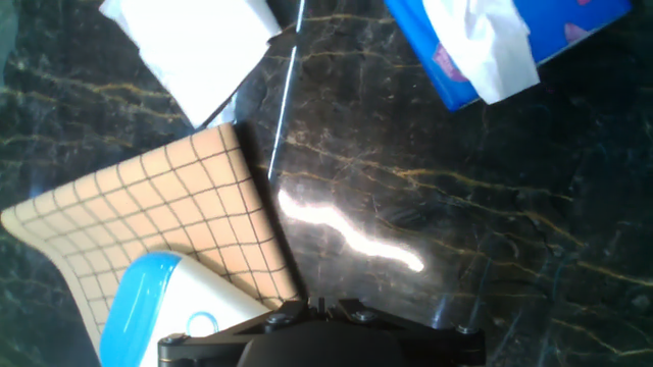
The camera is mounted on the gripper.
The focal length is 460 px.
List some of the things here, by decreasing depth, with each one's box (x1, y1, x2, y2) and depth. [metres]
1. beige checkered cloth: [2, 125, 297, 350], 0.347 m
2. white paper napkin: [100, 0, 281, 127], 0.334 m
3. white paper napkin: [423, 0, 540, 104], 0.227 m
4. blue tissue pack: [386, 0, 632, 111], 0.221 m

